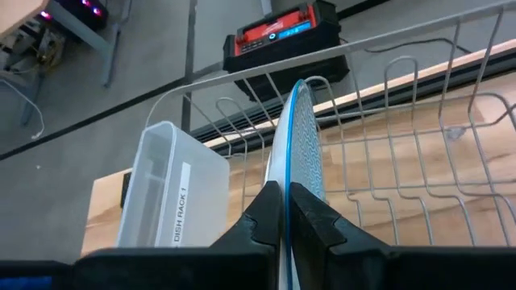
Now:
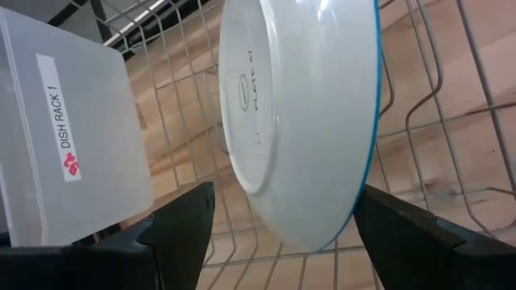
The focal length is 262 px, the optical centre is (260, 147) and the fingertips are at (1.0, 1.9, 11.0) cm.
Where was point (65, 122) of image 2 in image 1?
[182, 218]
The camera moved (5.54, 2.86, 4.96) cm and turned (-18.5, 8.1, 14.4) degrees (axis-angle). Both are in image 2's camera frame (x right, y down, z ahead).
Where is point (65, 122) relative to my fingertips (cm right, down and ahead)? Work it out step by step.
Same point in image 1: (182, 218)
Lens distortion: small
Corrected for the turn = (182, 218) rotated by (18.5, -8.1, -14.4) degrees = (154, 156)
Shift in x = 154 − 65 = 89 px
Pixels from centre = 154 − 260 = -106 px
Depth = (focal length × move right − pixels from centre × move ahead) ÷ shift = (262 × 5.54 − (-106) × 4.96) ÷ 89 = (1451.48 − (-525.76)) ÷ 89 = 1977.24 ÷ 89 = 22.2 cm
Right of the camera ≈ -16.7 cm
Down from the camera ≈ -2.2 cm
Offset = (right, down, depth) − fingertips = (-16.7, -2.2, 22.2) − (1.0, 1.9, 11.0) = (-17.7, -4.1, 11.2) cm
Would the fingertips close on that exact spot? no
